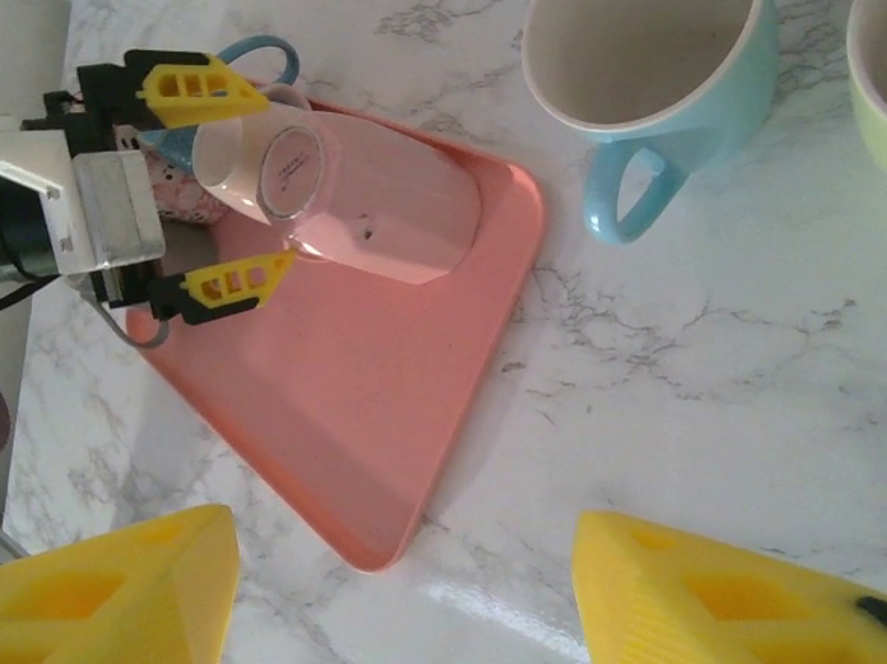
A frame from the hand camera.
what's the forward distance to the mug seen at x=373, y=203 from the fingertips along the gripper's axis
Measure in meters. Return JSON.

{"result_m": 0.220}

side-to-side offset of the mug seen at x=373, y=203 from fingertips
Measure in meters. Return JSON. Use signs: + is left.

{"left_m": 0.017}

